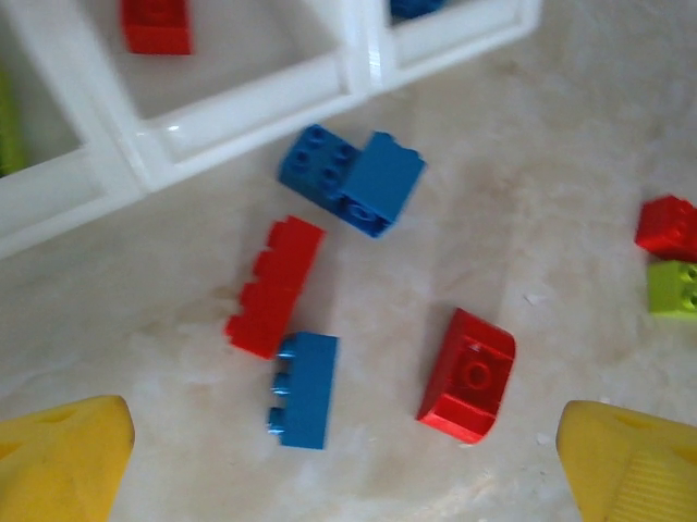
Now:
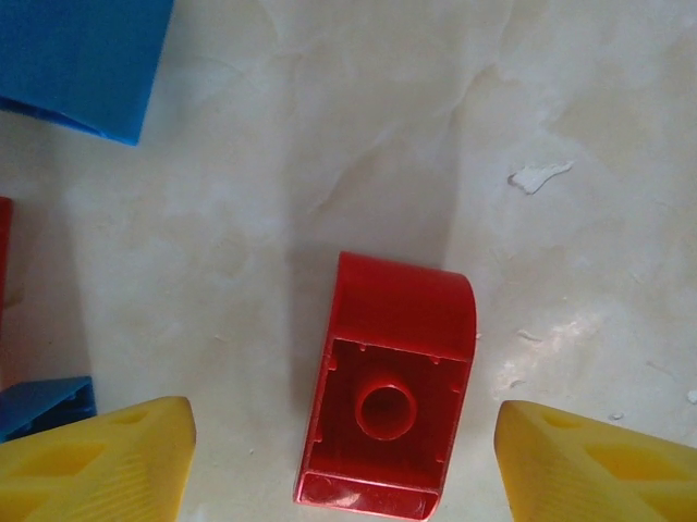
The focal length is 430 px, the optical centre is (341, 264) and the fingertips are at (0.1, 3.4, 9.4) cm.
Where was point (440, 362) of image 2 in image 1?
[501, 359]
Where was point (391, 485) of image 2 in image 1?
[476, 409]
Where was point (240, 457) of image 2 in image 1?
[386, 401]
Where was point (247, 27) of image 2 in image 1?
[430, 205]
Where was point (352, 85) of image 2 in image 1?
[467, 240]
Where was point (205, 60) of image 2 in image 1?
[412, 213]
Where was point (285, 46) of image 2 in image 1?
[444, 217]
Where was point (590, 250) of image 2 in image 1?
[555, 337]
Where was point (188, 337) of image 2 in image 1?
[377, 332]
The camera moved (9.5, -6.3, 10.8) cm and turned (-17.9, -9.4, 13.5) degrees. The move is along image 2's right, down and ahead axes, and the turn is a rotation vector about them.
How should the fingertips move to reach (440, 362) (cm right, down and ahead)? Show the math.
In image 1: (501, 359)
Lens distortion: small
Corrected for the turn = (501, 359) rotated by (17.9, 9.4, -13.5) degrees = (589, 174)
Shift in y = 174 - 362 = -188 px
Pixels from centre = 174 - 264 = -90 px
Depth = (focal length * move down - pixels from centre * move ahead) / shift = (430 * (-6.3) - (-90) * 10.8) / (-188) = (-2709 - (-972)) / (-188) = -1737 / (-188) = 9.2 cm
Right of the camera = (x - centre x) * depth / focal length = (440 - 341) * 9.2 / 430 = 2.1 cm
Down from the camera = (y - centre y) * depth / focal length = (362 - 264) * 9.2 / 430 = 2.1 cm
From the fingertips = (right, down, depth) - fingertips = (2.1, 2.1, 9.2) - (0.1, 3.4, 9.4) = (2.0, -1.3, -0.2) cm
Would closing now pinch that exact spot? maybe
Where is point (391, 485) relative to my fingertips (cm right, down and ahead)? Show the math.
In image 1: (476, 409)
Lens distortion: small
Corrected for the turn = (476, 409) rotated by (17.9, 9.4, -13.5) degrees = (566, 231)
Shift in y = 231 - 485 = -254 px
Pixels from centre = 231 - 264 = -33 px
Depth = (focal length * move down - pixels from centre * move ahead) / shift = (430 * (-6.3) - (-33) * 10.8) / (-254) = (-2709 - (-356.4)) / (-254) = -2352.6 / (-254) = 9.3 cm
Right of the camera = (x - centre x) * depth / focal length = (391 - 341) * 9.3 / 430 = 1.1 cm
Down from the camera = (y - centre y) * depth / focal length = (485 - 264) * 9.3 / 430 = 4.8 cm
From the fingertips = (right, down, depth) - fingertips = (1.1, 4.8, 9.3) - (0.1, 3.4, 9.4) = (1.0, 1.4, -0.1) cm
Would closing now pinch that exact spot? maybe
